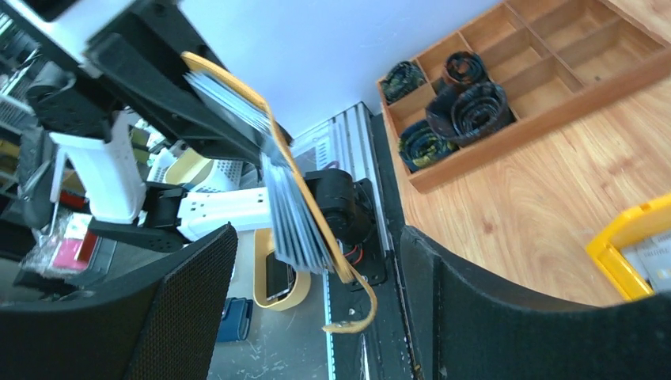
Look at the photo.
How far does point (468, 70) lie from the point of view of this shot? No need to be exact. Answer: Seen from the camera, point (468, 70) lies at a depth of 53 centimeters.
From the camera's point of view, which is nearer: point (240, 41) or point (152, 112)? Answer: The nearer to the camera, of point (240, 41) and point (152, 112), is point (152, 112).
Point (389, 212) from point (240, 41), distance? No need to be exact. Answer: The estimated distance from point (240, 41) to point (389, 212) is 42 centimeters.
quick q: point (641, 309) farther from cam than point (389, 212)? (Y/N) Answer: N.
Quick one: depth of point (308, 143)? No need to be exact. Answer: The depth of point (308, 143) is 79 centimeters.
How far from the camera would you say point (224, 343) is? No need to be exact. Answer: Relative to the camera, point (224, 343) sits at a depth of 65 centimeters.
